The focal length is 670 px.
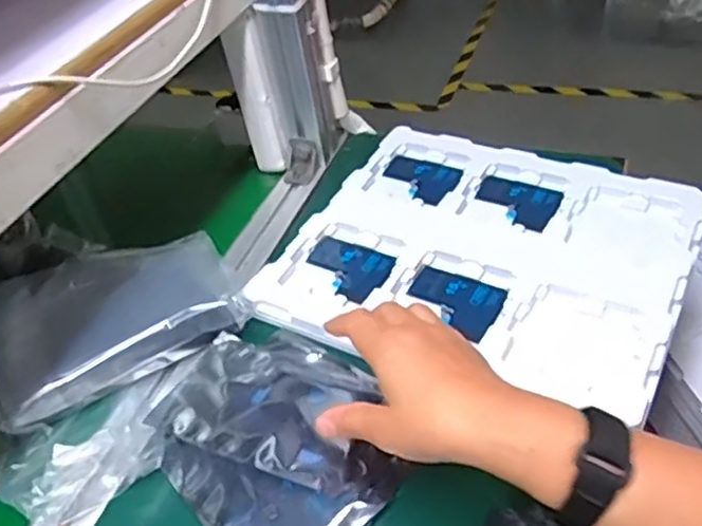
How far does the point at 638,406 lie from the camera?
0.435 metres

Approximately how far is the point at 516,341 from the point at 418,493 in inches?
5.34

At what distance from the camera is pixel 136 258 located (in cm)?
57.9

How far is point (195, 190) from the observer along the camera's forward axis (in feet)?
2.694

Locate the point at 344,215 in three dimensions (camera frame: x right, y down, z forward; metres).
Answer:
(-0.006, -0.043, 0.618)

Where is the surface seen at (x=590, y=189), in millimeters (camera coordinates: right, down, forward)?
(221, -68, 610)

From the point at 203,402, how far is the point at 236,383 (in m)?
0.031

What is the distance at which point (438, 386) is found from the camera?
0.366 metres

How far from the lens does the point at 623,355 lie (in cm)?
47.2

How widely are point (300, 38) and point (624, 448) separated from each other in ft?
1.487

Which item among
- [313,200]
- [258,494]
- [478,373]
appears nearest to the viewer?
[478,373]

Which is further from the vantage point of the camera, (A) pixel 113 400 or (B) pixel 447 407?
(A) pixel 113 400

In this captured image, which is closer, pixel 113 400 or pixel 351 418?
pixel 351 418

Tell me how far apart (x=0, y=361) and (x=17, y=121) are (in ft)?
0.666

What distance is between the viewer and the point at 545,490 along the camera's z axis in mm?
339

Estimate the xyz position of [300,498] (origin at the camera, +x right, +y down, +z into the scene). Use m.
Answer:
(-0.031, 0.148, 0.427)

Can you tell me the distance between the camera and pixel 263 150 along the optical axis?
0.695 meters

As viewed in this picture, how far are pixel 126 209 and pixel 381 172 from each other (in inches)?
14.47

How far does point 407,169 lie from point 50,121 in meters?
0.345

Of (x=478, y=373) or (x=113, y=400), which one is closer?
(x=478, y=373)

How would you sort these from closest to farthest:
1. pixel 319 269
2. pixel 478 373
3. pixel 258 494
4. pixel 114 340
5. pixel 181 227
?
pixel 478 373
pixel 258 494
pixel 114 340
pixel 319 269
pixel 181 227

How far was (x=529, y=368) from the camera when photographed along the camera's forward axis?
1.551 ft

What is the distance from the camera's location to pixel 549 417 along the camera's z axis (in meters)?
0.346
